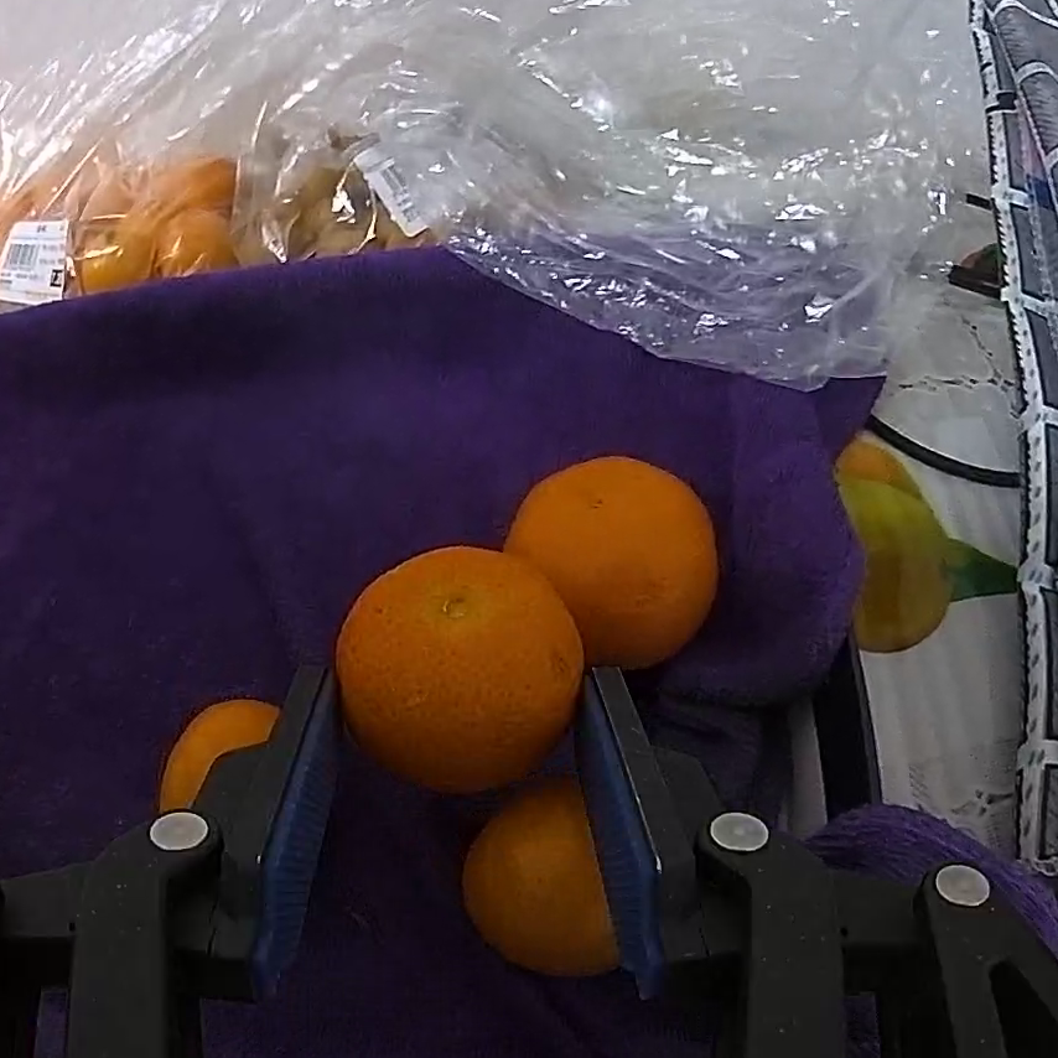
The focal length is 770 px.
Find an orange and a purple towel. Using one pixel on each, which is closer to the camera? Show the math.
Orange: pixel (618, 535), depth ~ 13.5 cm
Purple towel: pixel (157, 491), depth ~ 20.7 cm
Compare the depths: 13.5 < 20.7
Closer: orange
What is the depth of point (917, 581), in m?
0.159
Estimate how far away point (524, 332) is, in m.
0.195
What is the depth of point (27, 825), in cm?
14.5
